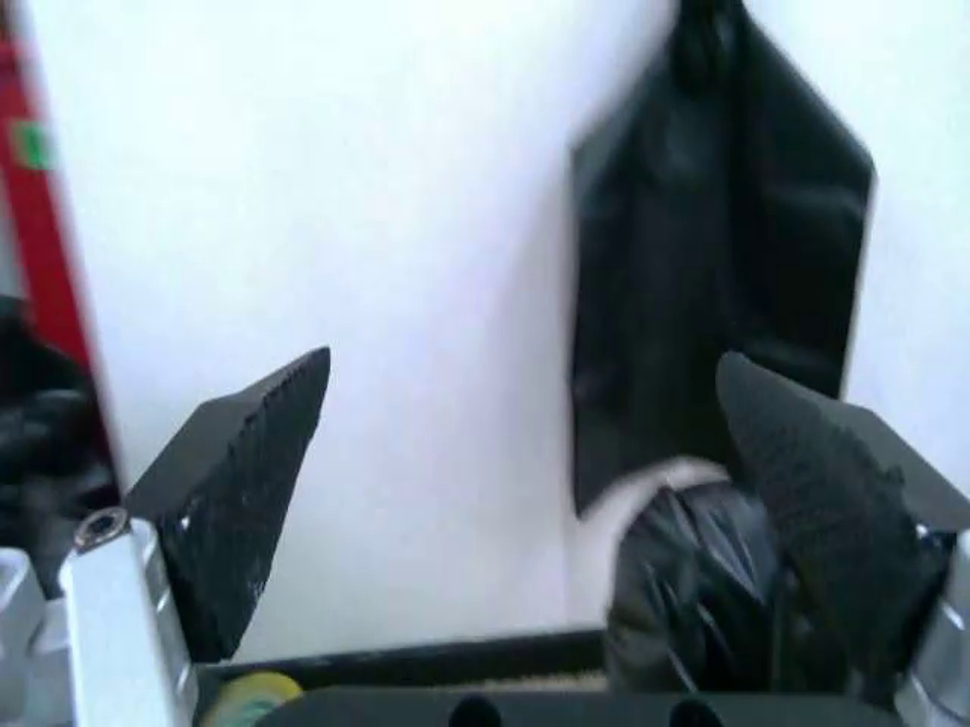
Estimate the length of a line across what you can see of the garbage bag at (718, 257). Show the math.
Real span ≈ 24.3 cm
Edge pixels: (577, 256), (857, 258)
Span in pixels = √((857 - 577)² + (258 - 256)²) = 280 px
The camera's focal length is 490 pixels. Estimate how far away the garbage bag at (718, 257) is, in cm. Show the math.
Distance from the camera = focal length × real span / span in pixels = 490 × 24.3 / 280 = 42.5 cm
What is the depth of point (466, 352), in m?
0.509
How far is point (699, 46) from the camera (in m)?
0.432
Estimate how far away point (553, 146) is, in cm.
46.4
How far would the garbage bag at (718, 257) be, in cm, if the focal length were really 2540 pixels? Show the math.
Distance from the camera = focal length × real span / span in pixels = 2540 × 24.3 / 280 = 220.4 cm
